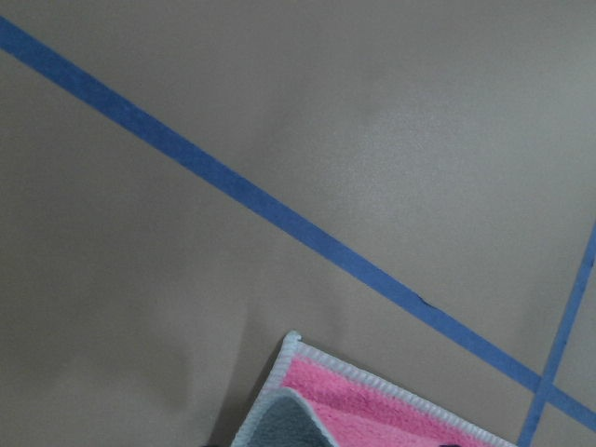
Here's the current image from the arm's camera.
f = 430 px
Depth-wise, which is further back, the spot at pixel x=235, y=86 or the spot at pixel x=458, y=315? Reply in plain English.
=> The spot at pixel x=458, y=315 is deeper.
How far is the spot at pixel x=3, y=413 from me, looking through this camera? [centimetres] Reply in plain English.
=> Roughly 15.0 centimetres from the viewpoint.
distance from camera to the spot at pixel x=82, y=420? [centimetres] Reply in plain English.
=> I'd estimate 16.0 centimetres.
At what distance from the camera does the spot at pixel x=64, y=271 appear? [centimetres] Reply in plain English.
=> 16.0 centimetres or so.
Which one is more in the foreground, the spot at pixel x=84, y=58 or the spot at pixel x=422, y=251? Reply in plain English.
=> The spot at pixel x=84, y=58 is the nearer one.
